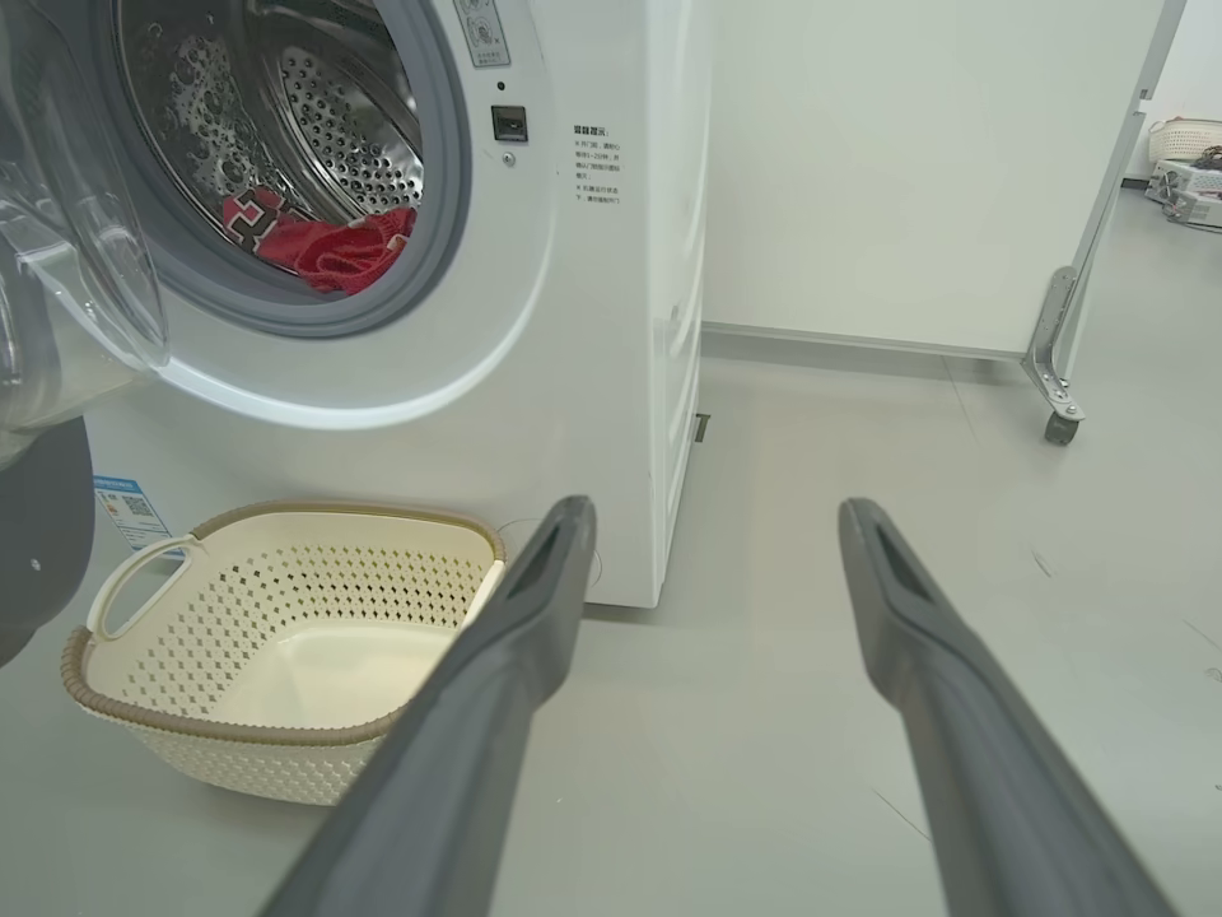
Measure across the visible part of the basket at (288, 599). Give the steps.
Physical span ~ 23.9 cm
Edge pixels: (168, 761), (358, 506)
Apparent span = sqrt((358 - 168)**2 + (761 - 506)**2) = 318 px
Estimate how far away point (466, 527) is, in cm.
56.0
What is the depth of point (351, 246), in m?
0.539
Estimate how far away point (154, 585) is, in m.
0.665
